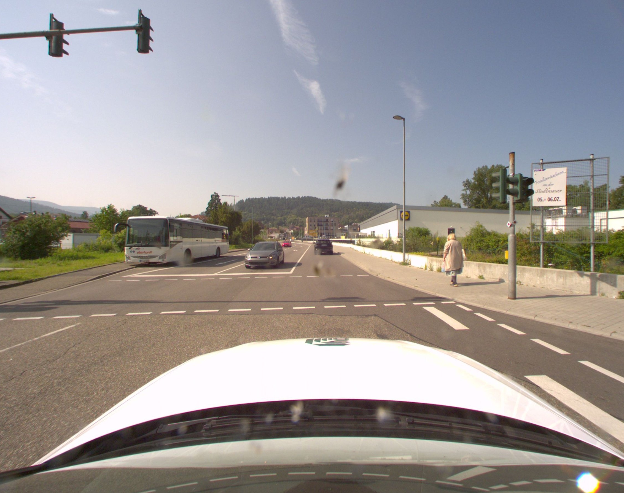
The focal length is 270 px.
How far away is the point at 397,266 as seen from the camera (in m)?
13.2

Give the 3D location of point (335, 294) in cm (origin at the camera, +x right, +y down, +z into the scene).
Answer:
(67, 129, 736)

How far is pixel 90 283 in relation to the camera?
10.6 metres

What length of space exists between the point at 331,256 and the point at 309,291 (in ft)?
52.1

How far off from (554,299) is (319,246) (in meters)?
20.6

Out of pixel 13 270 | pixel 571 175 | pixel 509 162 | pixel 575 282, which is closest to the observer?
pixel 509 162

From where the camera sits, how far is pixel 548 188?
27.0 feet

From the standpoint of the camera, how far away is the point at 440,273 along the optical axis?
10.1 meters

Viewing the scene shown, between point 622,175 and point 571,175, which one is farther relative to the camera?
point 622,175

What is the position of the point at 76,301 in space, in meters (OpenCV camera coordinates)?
(-6.11, 1.41, 7.32)

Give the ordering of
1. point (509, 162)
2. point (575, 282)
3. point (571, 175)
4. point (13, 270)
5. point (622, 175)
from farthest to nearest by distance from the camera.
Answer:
point (622, 175)
point (13, 270)
point (571, 175)
point (575, 282)
point (509, 162)

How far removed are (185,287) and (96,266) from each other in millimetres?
9629

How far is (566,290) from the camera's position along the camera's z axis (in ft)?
21.9

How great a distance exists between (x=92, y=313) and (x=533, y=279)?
11.3 metres

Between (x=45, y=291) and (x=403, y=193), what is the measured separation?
590 inches

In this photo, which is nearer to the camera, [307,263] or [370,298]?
[370,298]

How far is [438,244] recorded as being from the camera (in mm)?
42747

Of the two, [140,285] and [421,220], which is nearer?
[140,285]

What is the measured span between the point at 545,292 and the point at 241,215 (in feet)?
146

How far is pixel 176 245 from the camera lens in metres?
17.0

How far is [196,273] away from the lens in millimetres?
12895

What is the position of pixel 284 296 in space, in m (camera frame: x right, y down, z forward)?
(-0.72, 1.30, 7.25)

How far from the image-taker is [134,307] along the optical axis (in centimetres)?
649
